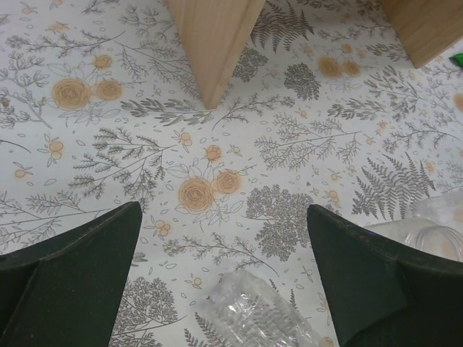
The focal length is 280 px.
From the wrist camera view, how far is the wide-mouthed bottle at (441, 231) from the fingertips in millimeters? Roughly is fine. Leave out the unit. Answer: 215
